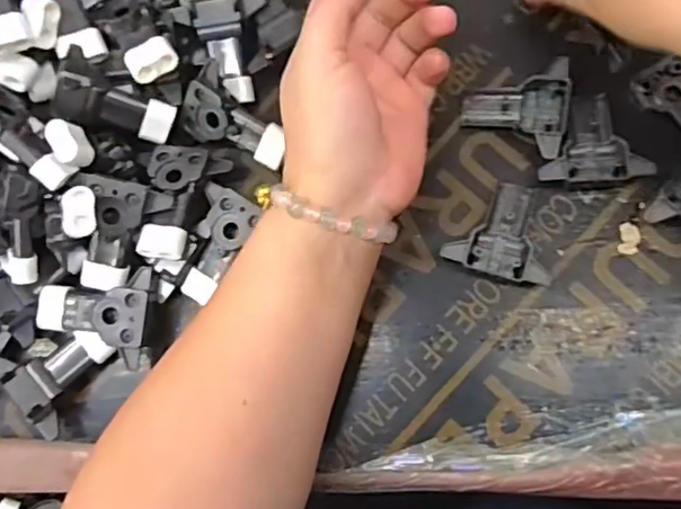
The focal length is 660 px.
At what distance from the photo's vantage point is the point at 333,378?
343mm

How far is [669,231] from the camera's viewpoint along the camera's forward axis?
36.4 cm

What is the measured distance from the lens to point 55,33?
14.39 inches

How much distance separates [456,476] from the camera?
36.0 cm

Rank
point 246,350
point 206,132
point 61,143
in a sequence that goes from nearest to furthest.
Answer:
point 246,350
point 61,143
point 206,132

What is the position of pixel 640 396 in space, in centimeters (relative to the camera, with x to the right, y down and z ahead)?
(16.0, 7.6, 35.2)

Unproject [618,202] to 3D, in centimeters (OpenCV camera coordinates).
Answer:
(15.7, -3.0, 37.3)

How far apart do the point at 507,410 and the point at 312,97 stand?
7.86 inches

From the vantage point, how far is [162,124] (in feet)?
1.272

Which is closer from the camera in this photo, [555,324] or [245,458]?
[245,458]

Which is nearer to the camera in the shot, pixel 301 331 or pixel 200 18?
pixel 301 331

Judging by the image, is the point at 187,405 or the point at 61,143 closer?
the point at 187,405

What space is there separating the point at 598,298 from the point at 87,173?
0.953 ft

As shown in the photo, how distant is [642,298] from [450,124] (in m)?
0.147

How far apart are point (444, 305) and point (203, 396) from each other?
14.5 centimetres

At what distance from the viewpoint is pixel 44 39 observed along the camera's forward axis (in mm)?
361

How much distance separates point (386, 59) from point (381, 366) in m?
0.171

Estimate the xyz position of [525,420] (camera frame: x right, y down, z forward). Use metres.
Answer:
(0.101, 0.091, 0.360)

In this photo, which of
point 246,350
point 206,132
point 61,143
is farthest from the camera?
point 206,132

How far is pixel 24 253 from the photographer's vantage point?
37.6 centimetres

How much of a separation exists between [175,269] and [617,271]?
25.0 cm

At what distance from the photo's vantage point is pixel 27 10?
0.359 meters

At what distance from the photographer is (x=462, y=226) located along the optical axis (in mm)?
383
